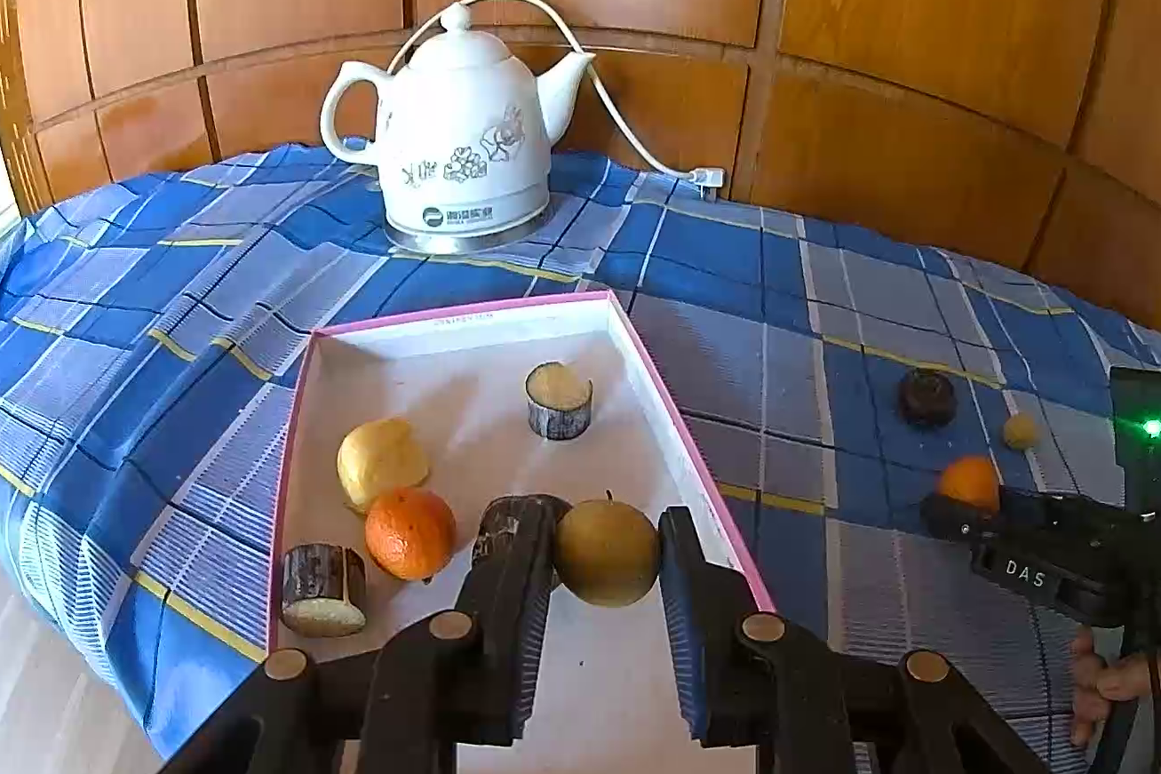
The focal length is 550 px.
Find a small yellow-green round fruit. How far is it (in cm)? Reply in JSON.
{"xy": [604, 542], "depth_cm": 10.5}
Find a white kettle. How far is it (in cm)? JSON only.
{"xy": [465, 125], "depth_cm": 36.2}
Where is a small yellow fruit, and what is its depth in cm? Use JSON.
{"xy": [1018, 434], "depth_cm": 29.5}
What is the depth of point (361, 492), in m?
0.225
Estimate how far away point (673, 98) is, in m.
0.504
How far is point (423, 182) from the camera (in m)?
0.382
